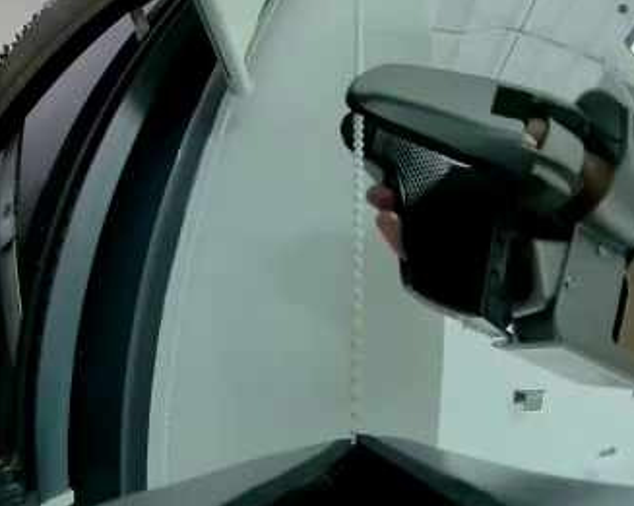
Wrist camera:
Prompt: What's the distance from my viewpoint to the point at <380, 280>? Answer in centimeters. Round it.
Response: Approx. 22 centimeters

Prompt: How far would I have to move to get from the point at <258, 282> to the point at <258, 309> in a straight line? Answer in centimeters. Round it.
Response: Approx. 2 centimeters

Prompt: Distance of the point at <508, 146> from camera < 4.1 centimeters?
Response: No

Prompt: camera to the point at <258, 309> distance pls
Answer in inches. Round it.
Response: Approx. 9 inches

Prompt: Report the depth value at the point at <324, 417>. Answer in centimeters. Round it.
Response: Approx. 19 centimeters

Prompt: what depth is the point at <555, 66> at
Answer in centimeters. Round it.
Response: Approx. 124 centimeters

